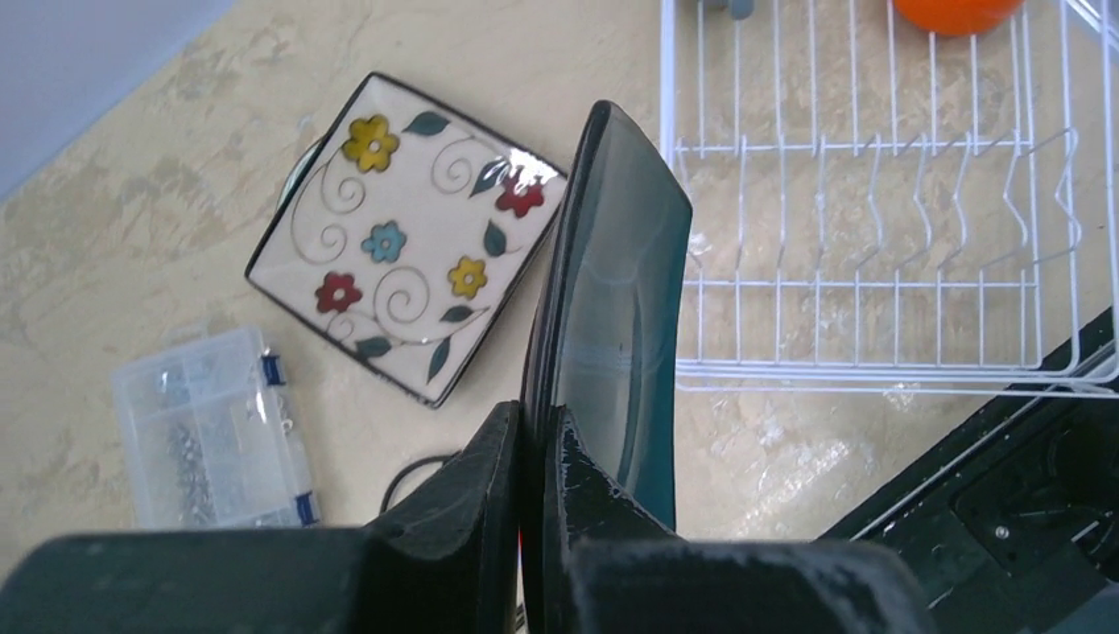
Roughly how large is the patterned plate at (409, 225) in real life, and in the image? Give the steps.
True span ≈ 21.2 cm
Edge pixels: (337, 345), (473, 122)
Apparent span = √((473 - 337)² + (345 - 122)²) = 261 px
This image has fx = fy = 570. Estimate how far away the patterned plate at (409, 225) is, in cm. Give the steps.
Distance from the camera = focal length × true span / apparent span = 570 × 21.2 / 261 = 46.3 cm
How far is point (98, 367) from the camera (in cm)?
52.6
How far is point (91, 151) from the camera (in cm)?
54.4
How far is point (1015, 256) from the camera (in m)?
0.448
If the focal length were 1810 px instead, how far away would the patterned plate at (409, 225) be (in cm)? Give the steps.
Distance from the camera = focal length × true span / apparent span = 1810 × 21.2 / 261 = 147.0 cm
